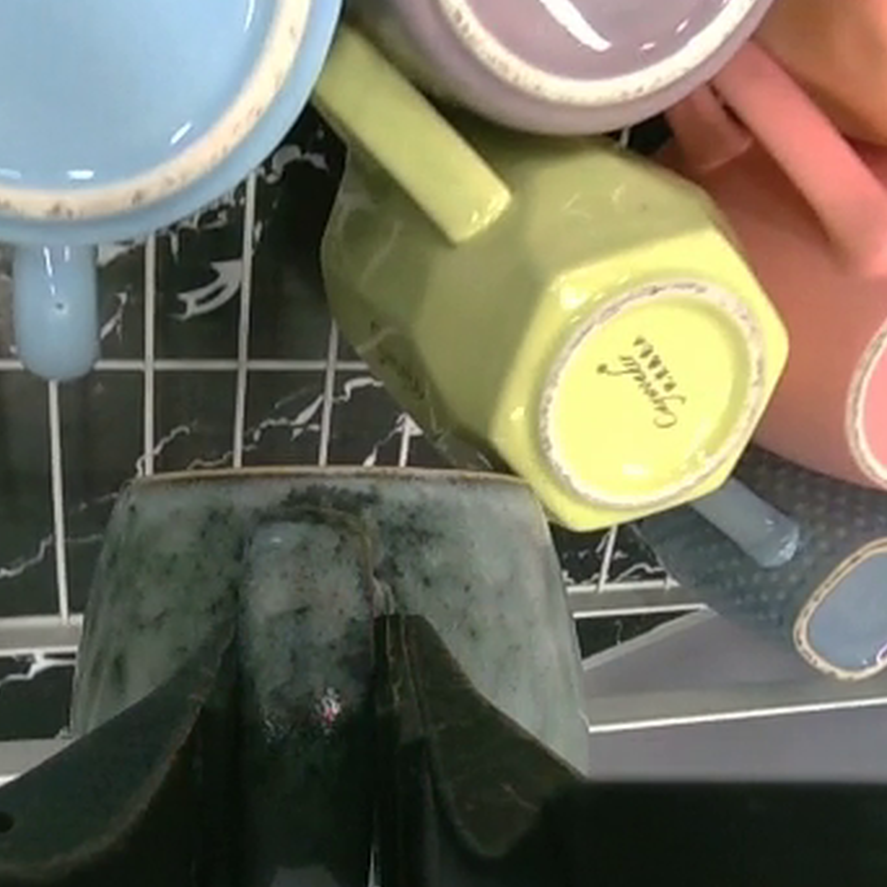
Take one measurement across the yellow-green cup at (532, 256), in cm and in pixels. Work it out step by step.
Actual size ≈ 6.8 cm
Endpoints: (438, 445), (590, 141)
Apparent size = sqrt((590 - 438)^2 + (445 - 141)^2) = 340 px
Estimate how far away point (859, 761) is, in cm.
40.4
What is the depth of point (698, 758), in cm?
42.8
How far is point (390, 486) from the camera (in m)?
0.153
